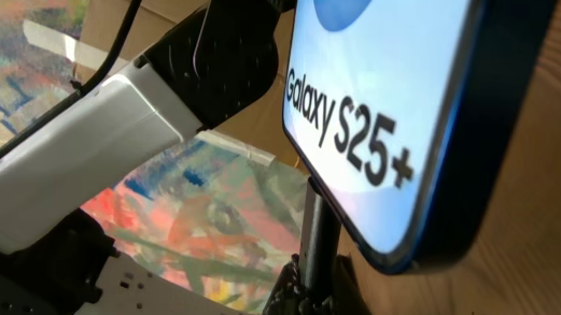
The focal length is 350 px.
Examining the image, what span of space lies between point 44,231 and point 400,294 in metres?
0.406

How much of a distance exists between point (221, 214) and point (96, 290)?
2.483 feet

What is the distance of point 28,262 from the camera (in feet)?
0.909

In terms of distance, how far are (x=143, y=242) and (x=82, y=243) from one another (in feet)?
2.829

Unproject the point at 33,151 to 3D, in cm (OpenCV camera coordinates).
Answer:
(-15.4, -0.4, 22.8)

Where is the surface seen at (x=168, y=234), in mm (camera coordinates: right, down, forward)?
(-345, 240, 1105)

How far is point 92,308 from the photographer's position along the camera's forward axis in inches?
11.89

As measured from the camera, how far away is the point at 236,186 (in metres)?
1.010

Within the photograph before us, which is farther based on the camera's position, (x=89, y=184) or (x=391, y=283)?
(x=391, y=283)

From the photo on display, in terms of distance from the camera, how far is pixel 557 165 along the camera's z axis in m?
0.325

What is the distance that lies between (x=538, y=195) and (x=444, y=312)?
16.5 centimetres

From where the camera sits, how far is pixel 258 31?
0.199 metres

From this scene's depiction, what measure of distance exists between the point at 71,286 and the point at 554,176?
44.9 cm

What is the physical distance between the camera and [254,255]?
3.794 ft

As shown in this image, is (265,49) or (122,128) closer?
(265,49)

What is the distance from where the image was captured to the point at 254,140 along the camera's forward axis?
91.9 centimetres

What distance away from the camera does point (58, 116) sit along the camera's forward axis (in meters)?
0.228

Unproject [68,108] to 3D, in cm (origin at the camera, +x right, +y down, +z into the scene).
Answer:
(-13.5, -3.2, 23.1)

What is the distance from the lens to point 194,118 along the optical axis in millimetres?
213

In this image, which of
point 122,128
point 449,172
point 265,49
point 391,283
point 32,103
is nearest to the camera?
point 449,172

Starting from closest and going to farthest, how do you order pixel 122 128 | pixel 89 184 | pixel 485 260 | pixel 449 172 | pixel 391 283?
pixel 449 172 < pixel 122 128 < pixel 89 184 < pixel 485 260 < pixel 391 283

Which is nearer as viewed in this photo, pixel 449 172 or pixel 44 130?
pixel 449 172

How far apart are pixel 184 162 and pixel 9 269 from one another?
0.706m
